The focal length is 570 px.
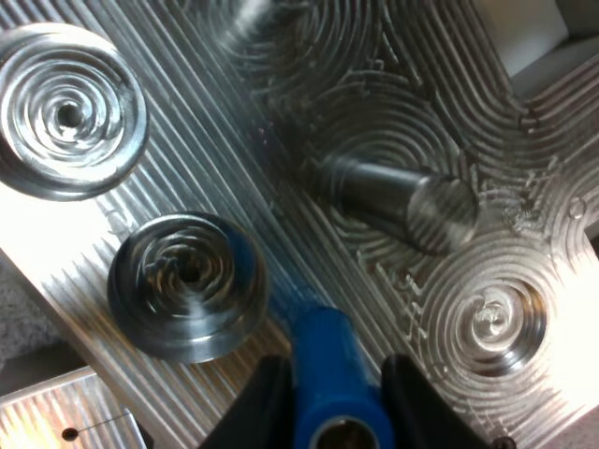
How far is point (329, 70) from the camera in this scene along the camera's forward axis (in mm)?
145

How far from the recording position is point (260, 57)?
141mm

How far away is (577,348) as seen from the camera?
0.18 metres

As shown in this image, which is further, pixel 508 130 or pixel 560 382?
pixel 560 382

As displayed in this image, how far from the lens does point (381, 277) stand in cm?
16.0

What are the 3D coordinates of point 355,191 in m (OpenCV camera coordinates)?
(0.012, -0.011, 0.144)

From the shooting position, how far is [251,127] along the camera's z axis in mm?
144

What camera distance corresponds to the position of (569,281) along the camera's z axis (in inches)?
6.88

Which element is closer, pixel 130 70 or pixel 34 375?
pixel 130 70

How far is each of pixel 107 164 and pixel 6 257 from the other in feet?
0.11

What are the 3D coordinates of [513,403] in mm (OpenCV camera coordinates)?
(64, 53, 178)

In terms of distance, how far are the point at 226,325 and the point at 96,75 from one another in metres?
0.07

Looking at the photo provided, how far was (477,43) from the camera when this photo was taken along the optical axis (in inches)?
6.02

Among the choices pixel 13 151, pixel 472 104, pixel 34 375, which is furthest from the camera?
pixel 34 375

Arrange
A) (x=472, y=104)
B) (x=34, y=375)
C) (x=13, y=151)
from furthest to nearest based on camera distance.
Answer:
(x=34, y=375) > (x=472, y=104) > (x=13, y=151)

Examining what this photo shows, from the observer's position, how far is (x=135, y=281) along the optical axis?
14.6 cm

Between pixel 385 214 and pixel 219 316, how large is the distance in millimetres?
57

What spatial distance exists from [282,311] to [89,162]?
62 mm

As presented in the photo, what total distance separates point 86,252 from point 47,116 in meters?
0.03

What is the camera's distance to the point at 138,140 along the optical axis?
5.45 inches

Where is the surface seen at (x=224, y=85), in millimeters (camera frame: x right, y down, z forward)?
(-20, -37, 140)

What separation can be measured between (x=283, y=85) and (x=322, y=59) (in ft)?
0.04
